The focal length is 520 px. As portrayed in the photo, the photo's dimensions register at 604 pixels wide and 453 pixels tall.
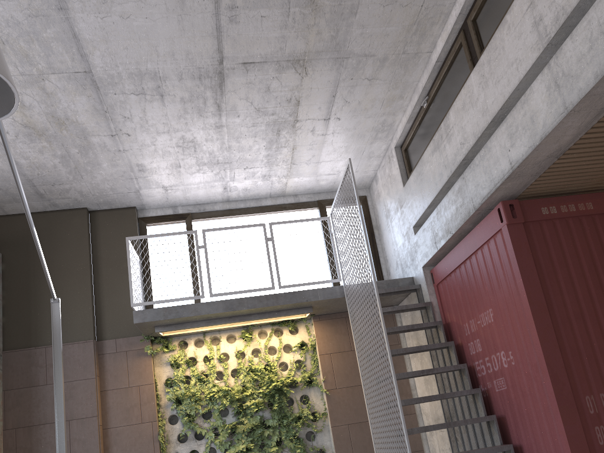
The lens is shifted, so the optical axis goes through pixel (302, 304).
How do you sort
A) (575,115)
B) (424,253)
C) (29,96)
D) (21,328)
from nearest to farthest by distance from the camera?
(575,115), (29,96), (424,253), (21,328)

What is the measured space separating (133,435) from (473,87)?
225 inches

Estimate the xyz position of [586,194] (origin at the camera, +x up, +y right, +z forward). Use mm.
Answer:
(1037, 2696, 4900)

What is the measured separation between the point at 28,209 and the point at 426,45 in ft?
14.0

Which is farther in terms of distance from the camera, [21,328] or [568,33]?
[21,328]

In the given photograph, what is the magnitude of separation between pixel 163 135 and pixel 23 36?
1856 millimetres

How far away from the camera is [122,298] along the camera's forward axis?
7321 millimetres

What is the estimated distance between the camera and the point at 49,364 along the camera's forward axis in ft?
22.4

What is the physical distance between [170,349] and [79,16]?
13.4ft

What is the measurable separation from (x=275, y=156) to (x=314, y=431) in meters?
3.77

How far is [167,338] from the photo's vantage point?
7.35 m

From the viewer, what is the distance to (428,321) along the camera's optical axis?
6.57 m

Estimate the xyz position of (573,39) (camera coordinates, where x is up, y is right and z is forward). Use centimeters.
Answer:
(177, 181, 345)

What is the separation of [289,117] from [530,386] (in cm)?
403

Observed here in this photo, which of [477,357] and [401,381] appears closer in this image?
[477,357]

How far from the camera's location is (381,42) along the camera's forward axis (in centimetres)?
526

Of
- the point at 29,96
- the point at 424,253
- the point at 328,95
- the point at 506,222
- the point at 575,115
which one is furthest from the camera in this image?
the point at 424,253

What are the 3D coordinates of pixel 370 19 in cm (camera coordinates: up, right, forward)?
(273, 66, 496)

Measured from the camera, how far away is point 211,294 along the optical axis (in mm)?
6559

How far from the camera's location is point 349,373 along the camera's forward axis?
7.30 m

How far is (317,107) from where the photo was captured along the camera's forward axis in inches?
242

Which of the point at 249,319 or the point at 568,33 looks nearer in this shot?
the point at 568,33

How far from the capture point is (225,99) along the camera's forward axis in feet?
18.8
